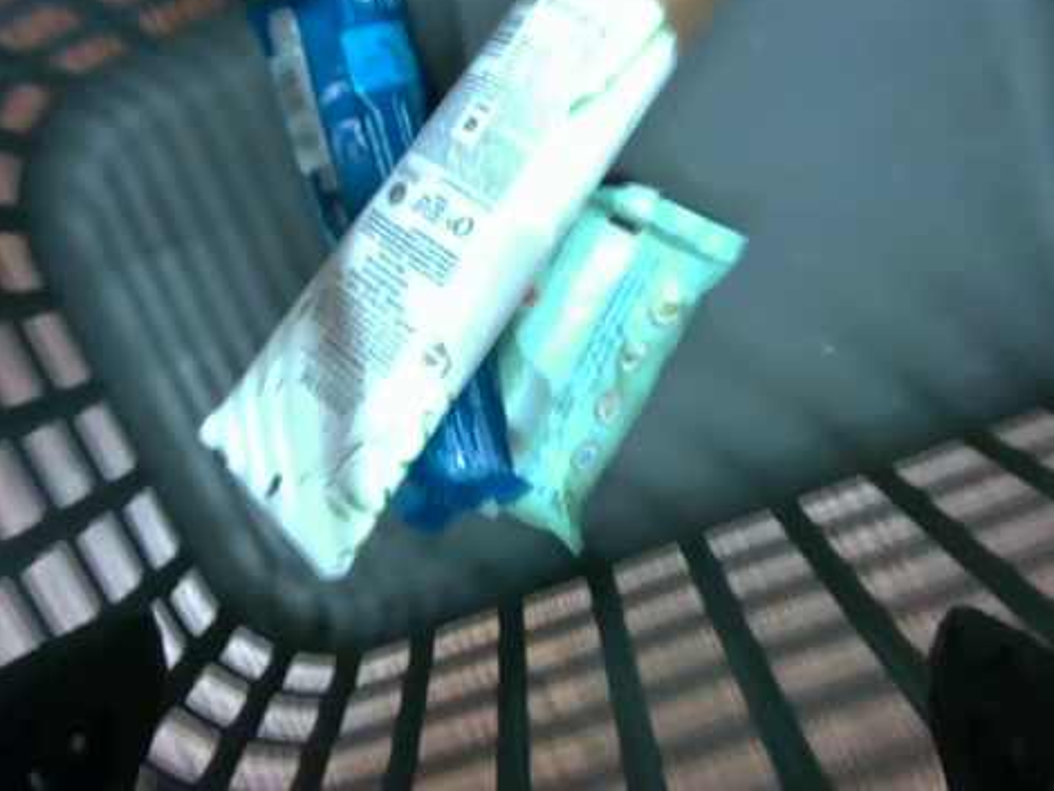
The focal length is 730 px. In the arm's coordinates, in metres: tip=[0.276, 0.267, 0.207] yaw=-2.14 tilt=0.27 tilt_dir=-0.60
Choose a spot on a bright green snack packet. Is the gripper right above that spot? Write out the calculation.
Bright green snack packet: at (646, 256)
Going straight down, the gripper lands at: (530, 406)
Offset right in the image ~ 0.039 m
Offset up in the image ~ 0.051 m
Image right, in the arm's axes = (cos(yaw), sin(yaw)) = (cos(-2.14), sin(-2.14)) = (-0.539, -0.842)
Image up, in the arm's axes = (-sin(yaw), cos(yaw)) = (0.842, -0.539)
Move = offset right * image right + offset up * image up = 0.039 * (-0.539, -0.842) + 0.051 * (0.842, -0.539) = (0.022, -0.060) m
Goal = tip + move = (0.276, 0.267) + (0.022, -0.060) = (0.298, 0.207) m
Length of the move = sqrt(0.022**2 + (-0.060)**2) = 0.064 m
Lined up (within 0.02 m)? 0.064 >= 0.02, so no
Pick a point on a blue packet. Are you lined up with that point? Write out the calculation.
Blue packet: at (333, 30)
Going straight down, the gripper lands at: (530, 406)
Offset right in the image ~ -0.061 m
Offset up in the image ~ 0.118 m
Image right, in the arm's axes = (cos(yaw), sin(yaw)) = (cos(-2.14), sin(-2.14)) = (-0.539, -0.842)
Image up, in the arm's axes = (-sin(yaw), cos(yaw)) = (0.842, -0.539)
Move = offset right * image right + offset up * image up = -0.061 * (-0.539, -0.842) + 0.118 * (0.842, -0.539) = (0.132, -0.012) m
Goal = tip + move = (0.276, 0.267) + (0.132, -0.012) = (0.408, 0.255) m
Length of the move = sqrt(0.132**2 + (-0.012)**2) = 0.133 m
Lined up (within 0.02 m)? 0.133 >= 0.02, so no
